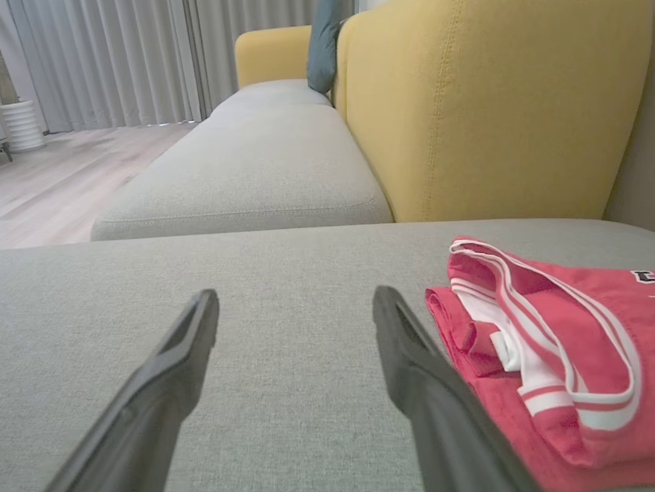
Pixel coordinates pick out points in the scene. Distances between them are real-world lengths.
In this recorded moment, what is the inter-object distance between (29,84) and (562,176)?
14.328 feet

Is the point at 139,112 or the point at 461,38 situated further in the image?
the point at 139,112

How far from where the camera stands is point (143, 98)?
3.54 meters

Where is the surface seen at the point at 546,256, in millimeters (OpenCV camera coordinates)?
(219, 11, 405)

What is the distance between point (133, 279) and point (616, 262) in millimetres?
484

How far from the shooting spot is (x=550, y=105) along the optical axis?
0.55 metres

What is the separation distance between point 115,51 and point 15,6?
90.1 centimetres

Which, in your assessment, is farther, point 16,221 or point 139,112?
point 139,112

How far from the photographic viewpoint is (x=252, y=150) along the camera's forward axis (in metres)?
0.89

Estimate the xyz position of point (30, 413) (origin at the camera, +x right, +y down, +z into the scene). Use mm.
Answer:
(-199, 112, 230)

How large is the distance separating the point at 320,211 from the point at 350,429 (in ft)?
1.56

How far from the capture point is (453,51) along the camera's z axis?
531 mm

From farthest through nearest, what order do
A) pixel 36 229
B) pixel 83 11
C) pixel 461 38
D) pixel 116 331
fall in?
pixel 83 11, pixel 36 229, pixel 461 38, pixel 116 331

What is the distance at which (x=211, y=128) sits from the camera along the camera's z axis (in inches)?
47.37

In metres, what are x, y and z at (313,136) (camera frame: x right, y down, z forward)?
(-0.040, -0.285, 1.021)

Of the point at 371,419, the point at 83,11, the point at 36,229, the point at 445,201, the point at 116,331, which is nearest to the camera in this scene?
the point at 371,419

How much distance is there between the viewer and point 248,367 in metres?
0.26

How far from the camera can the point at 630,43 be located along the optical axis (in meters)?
0.52

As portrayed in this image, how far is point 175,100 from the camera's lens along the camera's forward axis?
355.8cm

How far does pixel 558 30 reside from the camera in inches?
20.10

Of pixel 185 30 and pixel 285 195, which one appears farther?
pixel 185 30

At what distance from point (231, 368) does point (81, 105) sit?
13.922 ft

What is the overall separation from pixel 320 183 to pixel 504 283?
478mm
